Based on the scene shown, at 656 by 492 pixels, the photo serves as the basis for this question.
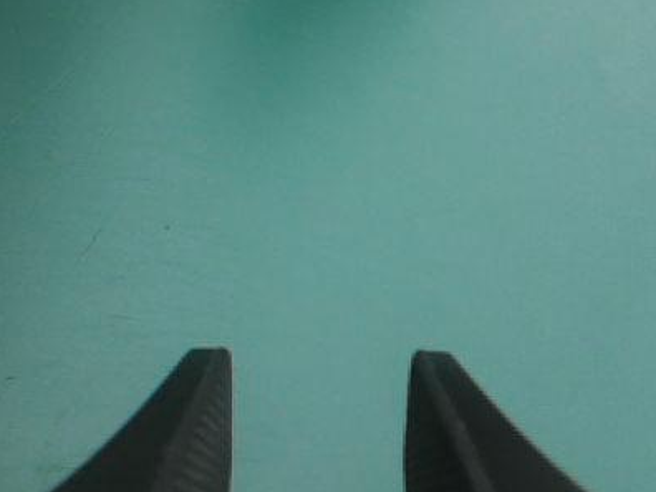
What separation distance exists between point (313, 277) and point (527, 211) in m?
0.142

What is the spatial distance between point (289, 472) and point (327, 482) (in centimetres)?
1.9

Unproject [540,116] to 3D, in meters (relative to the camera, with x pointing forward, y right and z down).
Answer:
(0.527, 0.137, -0.083)

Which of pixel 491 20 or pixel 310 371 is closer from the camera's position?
pixel 310 371

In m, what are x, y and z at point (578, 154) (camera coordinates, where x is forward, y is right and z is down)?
(0.521, 0.159, -0.058)

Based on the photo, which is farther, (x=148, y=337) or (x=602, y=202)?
(x=602, y=202)

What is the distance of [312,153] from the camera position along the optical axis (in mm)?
476

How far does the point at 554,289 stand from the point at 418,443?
0.382 m

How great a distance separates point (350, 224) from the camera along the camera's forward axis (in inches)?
18.20

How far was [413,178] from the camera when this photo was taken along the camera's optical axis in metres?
0.485

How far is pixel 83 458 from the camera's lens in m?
0.382

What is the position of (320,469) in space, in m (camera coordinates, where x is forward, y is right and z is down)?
(0.405, -0.004, 0.108)

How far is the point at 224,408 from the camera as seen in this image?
11.2 cm

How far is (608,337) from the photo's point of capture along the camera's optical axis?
1.552 feet

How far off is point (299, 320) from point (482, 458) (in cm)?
34.4

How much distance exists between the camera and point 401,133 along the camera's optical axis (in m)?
0.496

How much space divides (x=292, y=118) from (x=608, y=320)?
0.711ft

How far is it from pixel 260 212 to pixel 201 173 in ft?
0.133

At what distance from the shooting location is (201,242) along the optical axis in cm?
43.7

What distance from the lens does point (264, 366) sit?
418mm

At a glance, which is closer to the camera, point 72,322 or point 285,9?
point 72,322
